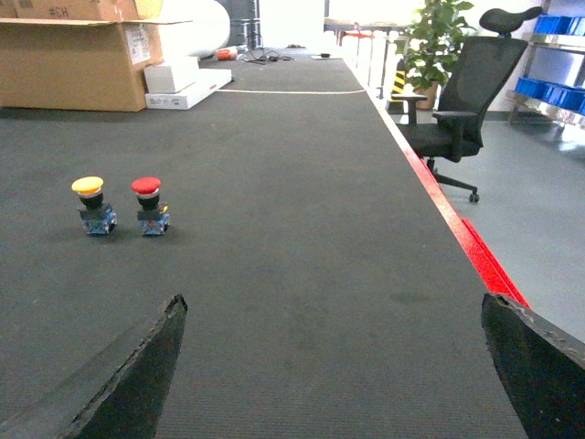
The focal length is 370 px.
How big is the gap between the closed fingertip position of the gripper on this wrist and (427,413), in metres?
0.257

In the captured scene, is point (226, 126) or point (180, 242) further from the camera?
point (226, 126)

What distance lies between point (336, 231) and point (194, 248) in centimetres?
20.5

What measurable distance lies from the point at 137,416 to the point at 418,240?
1.629ft

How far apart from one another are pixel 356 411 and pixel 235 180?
0.500 metres

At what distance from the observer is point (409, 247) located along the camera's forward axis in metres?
0.513

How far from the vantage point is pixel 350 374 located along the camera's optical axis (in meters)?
0.331

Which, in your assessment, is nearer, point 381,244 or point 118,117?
point 381,244

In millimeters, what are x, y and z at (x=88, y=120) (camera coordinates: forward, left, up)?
(1046, 598, 310)

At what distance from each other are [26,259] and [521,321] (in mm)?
555

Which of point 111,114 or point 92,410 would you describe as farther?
point 111,114

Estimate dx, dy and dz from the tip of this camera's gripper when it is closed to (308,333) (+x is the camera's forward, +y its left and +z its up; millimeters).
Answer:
(270, -1, -83)

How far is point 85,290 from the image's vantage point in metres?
0.420

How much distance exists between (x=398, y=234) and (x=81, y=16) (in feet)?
3.504

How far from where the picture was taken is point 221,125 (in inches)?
39.89

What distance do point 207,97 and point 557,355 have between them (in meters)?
1.384

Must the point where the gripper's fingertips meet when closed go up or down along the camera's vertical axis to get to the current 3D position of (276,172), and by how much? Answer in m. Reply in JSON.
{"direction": "up", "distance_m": 0.137}

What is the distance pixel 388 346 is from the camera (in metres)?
0.359

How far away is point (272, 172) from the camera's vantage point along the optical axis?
0.749 metres

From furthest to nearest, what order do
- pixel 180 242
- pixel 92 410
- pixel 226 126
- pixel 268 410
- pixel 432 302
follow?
1. pixel 226 126
2. pixel 180 242
3. pixel 432 302
4. pixel 268 410
5. pixel 92 410

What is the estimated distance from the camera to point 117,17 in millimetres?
1060

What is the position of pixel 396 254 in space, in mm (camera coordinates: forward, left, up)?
(496, -132, -35)

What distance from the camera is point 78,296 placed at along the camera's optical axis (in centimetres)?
41.1

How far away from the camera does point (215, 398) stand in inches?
12.20

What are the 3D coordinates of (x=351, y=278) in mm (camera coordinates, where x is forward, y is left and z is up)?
(448, -65, -61)

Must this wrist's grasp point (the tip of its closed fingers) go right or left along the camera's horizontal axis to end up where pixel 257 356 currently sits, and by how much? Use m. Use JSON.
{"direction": "left", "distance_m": 0.047}

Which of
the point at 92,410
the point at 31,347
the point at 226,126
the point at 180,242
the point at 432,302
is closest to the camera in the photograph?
the point at 92,410
